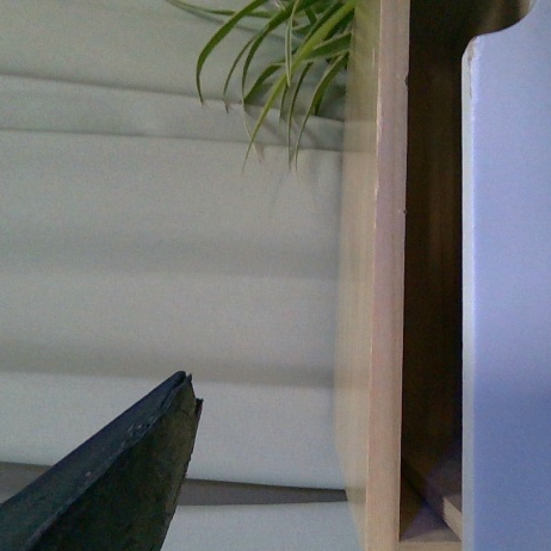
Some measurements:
How far am I from the drawer @ 518,310, measured at the fingertips in cm? Number only.
Answer: 3.2
